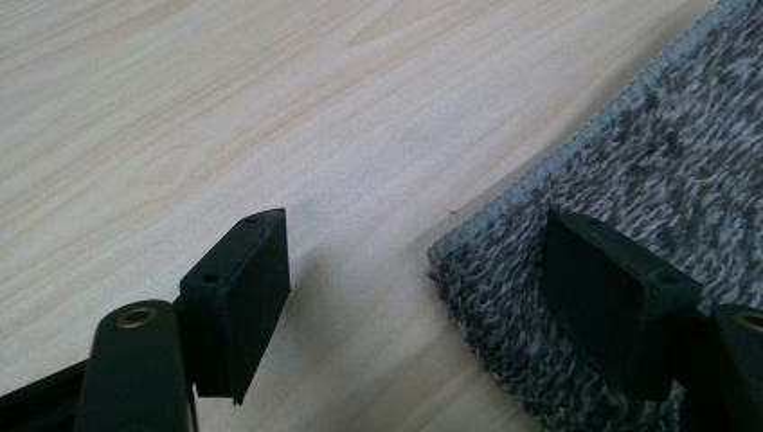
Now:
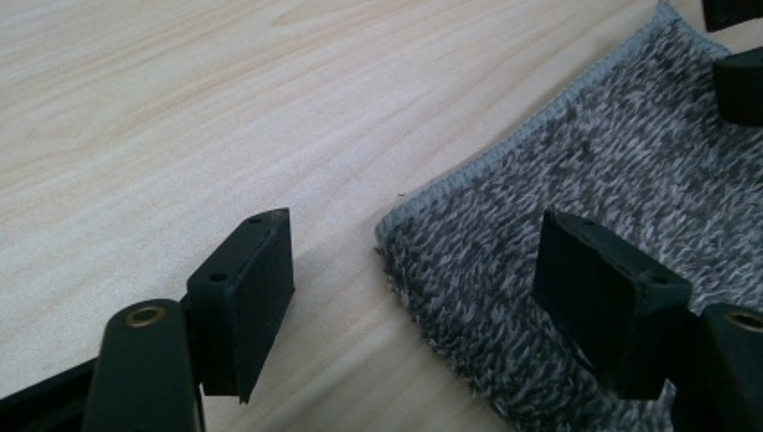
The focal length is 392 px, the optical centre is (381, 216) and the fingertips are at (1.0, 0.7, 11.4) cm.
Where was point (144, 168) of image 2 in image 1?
[232, 211]
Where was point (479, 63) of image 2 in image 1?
[582, 68]
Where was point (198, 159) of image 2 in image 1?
[282, 199]
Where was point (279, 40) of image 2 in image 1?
[356, 62]
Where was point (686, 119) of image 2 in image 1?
out of view
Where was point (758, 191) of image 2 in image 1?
out of view
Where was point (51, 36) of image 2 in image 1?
[143, 82]
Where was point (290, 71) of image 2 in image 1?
[369, 95]
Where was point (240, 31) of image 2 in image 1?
[316, 56]
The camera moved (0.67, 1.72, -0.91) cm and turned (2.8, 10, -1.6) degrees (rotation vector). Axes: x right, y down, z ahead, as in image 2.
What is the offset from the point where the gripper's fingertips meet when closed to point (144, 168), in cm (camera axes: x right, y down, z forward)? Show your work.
Match in image 1: (232, 211)
Lens distortion: small
With the camera's turn undone = (232, 211) rotated by (-2.8, -10, 1.6) degrees = (147, 225)
Disparity in y = 225 - 168 = 57 px
Pixels from centre = 225 - 216 = 9 px
Depth = (focal length * move down - pixels from centre * move ahead) / disparity = (392 * 1.72 - 9 * (-0.91)) / 57 = (674.24 - (-8.19)) / 57 = 682.43 / 57 = 12.0 cm
Right of the camera = (x - centre x) * depth / focal length = (144 - 381) * 12.0 / 392 = -7.3 cm
Down from the camera = (y - centre y) * depth / focal length = (168 - 216) * 12.0 / 392 = -1.5 cm
Offset = (right, down, depth) - fingertips = (-7.3, -1.5, 12.0) - (1.0, 0.7, 11.4) = (-8.3, -2.2, 0.6) cm
Between the fingers? no
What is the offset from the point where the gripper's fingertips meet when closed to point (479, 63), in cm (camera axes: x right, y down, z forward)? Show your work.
Match in image 1: (582, 68)
Lens distortion: small
With the camera's turn undone = (582, 68) rotated by (-2.8, -10, 1.6) degrees = (503, 103)
Disparity in y = 103 - 63 = 40 px
Pixels from centre = 103 - 216 = -113 px
Depth = (focal length * move down - pixels from centre * move ahead) / disparity = (392 * 1.72 - (-113) * (-0.91)) / 40 = (674.24 - 102.83) / 40 = 571.41 / 40 = 14.3 cm
Right of the camera = (x - centre x) * depth / focal length = (479 - 381) * 14.3 / 392 = 3.6 cm
Down from the camera = (y - centre y) * depth / focal length = (63 - 216) * 14.3 / 392 = -5.6 cm
Offset = (right, down, depth) - fingertips = (3.6, -5.6, 14.3) - (1.0, 0.7, 11.4) = (2.6, -6.3, 2.9) cm
Between the fingers? no
